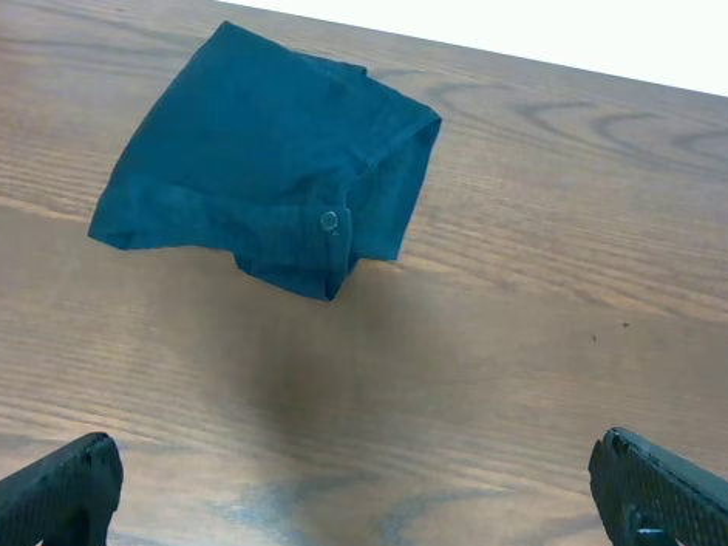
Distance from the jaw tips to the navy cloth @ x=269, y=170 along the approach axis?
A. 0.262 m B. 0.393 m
B
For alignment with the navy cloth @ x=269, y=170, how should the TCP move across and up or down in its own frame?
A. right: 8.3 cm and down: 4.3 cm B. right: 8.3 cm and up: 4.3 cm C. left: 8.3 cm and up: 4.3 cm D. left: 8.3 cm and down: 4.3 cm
D
